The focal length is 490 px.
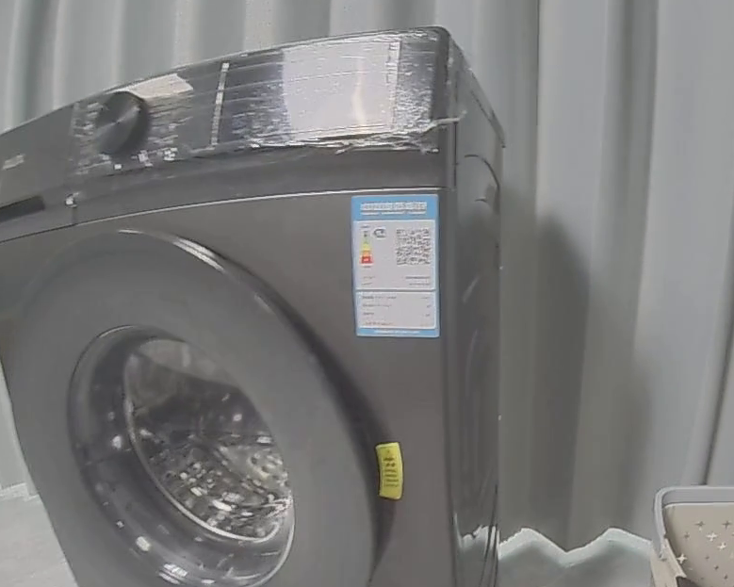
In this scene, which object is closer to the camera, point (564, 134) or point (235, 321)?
point (235, 321)

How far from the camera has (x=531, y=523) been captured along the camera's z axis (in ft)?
3.173

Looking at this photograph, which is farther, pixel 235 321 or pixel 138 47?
pixel 138 47

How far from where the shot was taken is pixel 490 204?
60.1 centimetres

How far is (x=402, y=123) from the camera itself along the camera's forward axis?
0.363m

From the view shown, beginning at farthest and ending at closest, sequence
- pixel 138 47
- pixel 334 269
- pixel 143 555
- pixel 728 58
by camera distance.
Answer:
pixel 138 47, pixel 728 58, pixel 143 555, pixel 334 269

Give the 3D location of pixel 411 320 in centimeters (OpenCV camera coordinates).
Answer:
(3.4, 2.1, 39.0)

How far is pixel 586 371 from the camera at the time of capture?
0.827 meters

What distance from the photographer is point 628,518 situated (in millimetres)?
898

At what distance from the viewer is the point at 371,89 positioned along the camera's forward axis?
374 millimetres

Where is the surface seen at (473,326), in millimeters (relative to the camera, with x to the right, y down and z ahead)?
(104, 32, 483)

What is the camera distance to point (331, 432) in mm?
385

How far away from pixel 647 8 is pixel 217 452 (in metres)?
1.013

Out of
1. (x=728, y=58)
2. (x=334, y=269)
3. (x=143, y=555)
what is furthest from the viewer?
(x=728, y=58)

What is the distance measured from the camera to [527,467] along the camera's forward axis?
3.136ft

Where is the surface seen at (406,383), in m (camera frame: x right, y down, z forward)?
(0.031, 0.072, 0.399)

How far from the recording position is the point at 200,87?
1.418 ft

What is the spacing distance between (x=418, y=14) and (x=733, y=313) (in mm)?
830

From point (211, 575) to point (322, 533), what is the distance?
0.212 m

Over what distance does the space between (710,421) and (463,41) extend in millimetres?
857

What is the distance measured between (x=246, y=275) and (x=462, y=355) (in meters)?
0.196

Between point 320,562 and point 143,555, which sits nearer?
point 320,562

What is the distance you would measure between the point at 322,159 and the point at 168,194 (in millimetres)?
152
